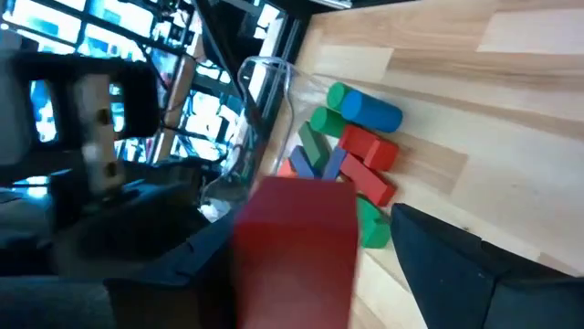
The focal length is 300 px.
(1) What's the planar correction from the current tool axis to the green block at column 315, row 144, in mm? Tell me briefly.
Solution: Go 16 mm right and 53 mm down.
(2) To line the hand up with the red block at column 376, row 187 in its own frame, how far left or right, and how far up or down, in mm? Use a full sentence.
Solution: It's 74 mm right and 69 mm down in the gripper's frame.
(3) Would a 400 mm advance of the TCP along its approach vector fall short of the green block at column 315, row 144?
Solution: no
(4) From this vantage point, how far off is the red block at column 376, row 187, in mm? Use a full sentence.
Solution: From the viewpoint of this photo, the red block at column 376, row 187 is 307 mm away.
